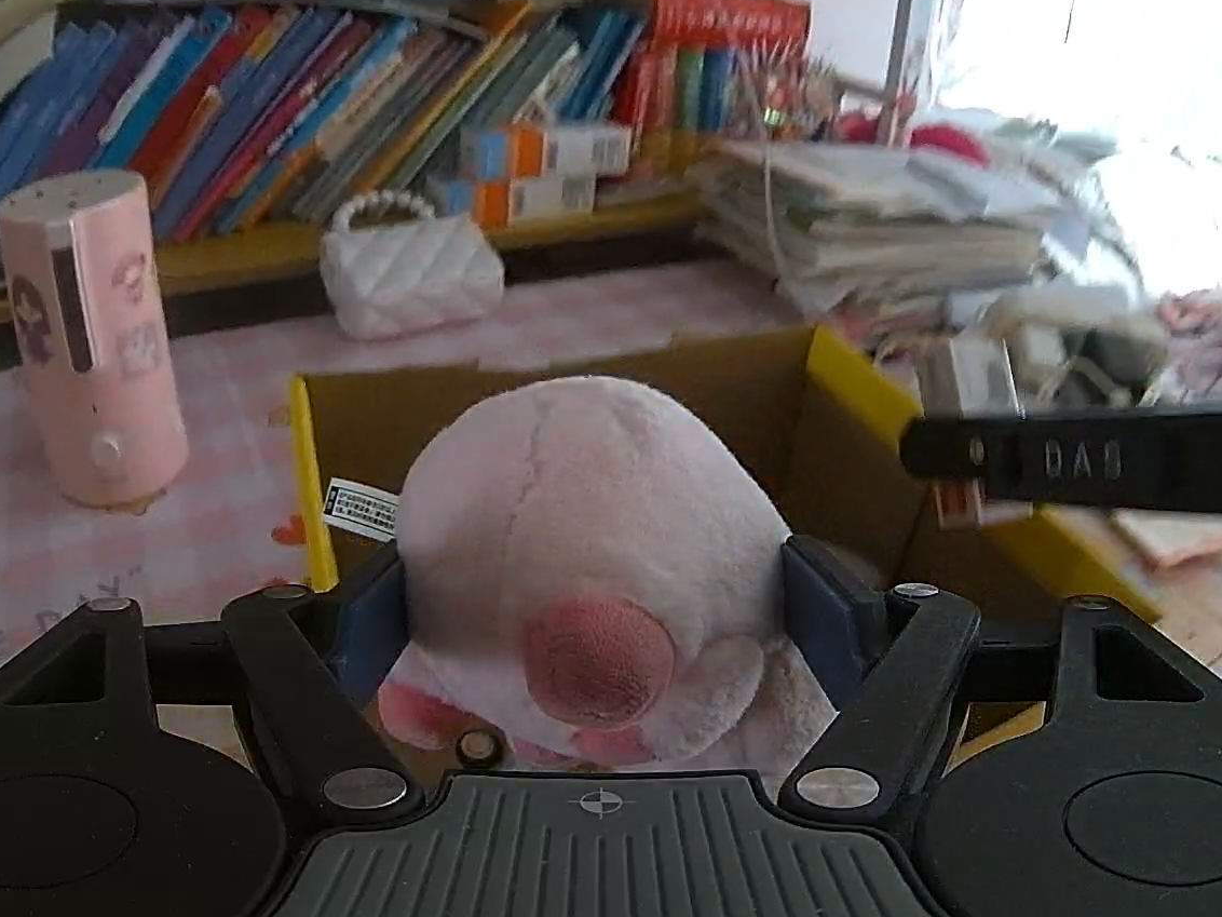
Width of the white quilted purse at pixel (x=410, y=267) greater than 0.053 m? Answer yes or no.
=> yes
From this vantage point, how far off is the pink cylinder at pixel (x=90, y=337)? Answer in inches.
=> Roughly 12.9 in.
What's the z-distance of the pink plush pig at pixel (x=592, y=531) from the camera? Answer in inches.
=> Approximately 4.5 in.
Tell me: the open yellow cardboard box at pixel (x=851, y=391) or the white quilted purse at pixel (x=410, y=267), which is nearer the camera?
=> The open yellow cardboard box, it seems.
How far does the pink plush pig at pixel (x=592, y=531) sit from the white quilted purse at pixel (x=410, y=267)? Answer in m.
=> About 0.481 m apart.
